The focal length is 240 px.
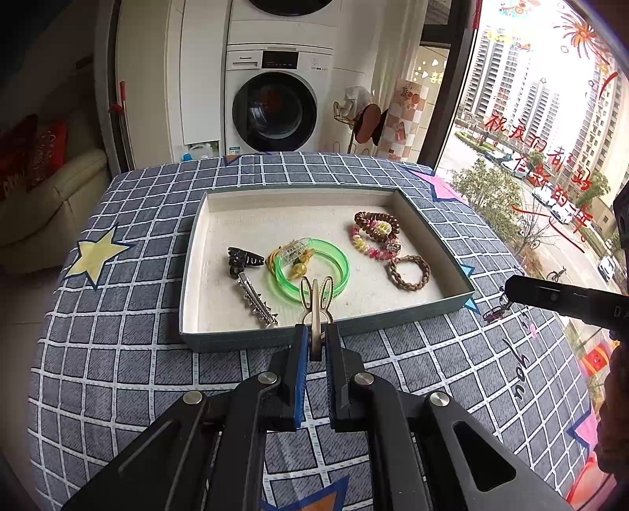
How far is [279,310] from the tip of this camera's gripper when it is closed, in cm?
9.6

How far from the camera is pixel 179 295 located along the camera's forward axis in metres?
0.217

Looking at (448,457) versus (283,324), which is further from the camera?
(283,324)

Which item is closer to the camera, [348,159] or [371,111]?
[348,159]

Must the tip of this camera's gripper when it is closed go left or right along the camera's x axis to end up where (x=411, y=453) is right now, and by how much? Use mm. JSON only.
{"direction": "right", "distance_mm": 24}

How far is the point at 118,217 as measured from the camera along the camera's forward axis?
0.287 meters

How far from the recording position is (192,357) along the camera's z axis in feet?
0.586

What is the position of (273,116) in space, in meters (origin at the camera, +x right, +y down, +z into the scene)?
(-0.237, -0.826, 1.117)

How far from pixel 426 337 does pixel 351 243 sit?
14.2 centimetres

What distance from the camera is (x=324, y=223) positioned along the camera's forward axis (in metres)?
0.317

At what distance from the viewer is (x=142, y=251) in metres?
0.249

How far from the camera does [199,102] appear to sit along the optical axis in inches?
39.87

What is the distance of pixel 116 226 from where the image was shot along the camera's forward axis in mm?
275

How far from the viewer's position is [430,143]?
108.8 cm

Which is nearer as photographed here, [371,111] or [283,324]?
[283,324]

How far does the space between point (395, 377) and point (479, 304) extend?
16.5cm

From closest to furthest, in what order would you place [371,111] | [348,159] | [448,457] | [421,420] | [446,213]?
[448,457]
[421,420]
[446,213]
[348,159]
[371,111]

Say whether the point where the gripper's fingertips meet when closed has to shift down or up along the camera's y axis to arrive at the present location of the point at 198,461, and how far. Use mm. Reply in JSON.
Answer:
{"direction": "down", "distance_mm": 19}

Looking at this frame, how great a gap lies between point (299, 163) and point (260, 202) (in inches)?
7.14

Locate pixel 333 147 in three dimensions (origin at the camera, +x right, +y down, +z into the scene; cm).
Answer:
(10.4, -78.2, 142.2)

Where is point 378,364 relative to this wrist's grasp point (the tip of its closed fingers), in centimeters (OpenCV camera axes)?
(5.4, 4.9, 6.7)

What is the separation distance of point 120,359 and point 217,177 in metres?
0.336

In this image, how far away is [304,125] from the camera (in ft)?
3.634

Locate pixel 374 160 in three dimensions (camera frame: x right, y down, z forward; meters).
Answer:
(0.131, -0.249, 0.510)

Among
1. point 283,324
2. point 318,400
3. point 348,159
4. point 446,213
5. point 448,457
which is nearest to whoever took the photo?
point 448,457

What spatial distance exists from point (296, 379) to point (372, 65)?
1.671 m

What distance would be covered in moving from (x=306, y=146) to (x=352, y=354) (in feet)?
4.956
